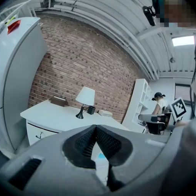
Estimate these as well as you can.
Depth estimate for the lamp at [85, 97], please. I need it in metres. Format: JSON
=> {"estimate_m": 0.574}
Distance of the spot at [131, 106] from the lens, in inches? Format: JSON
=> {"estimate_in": 55.7}
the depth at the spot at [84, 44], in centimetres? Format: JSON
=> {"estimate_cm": 81.6}
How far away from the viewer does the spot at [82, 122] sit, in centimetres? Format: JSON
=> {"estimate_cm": 55.8}
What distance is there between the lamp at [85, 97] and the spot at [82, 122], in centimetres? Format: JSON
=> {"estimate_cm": 26.8}
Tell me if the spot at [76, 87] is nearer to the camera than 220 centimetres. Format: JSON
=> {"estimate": true}
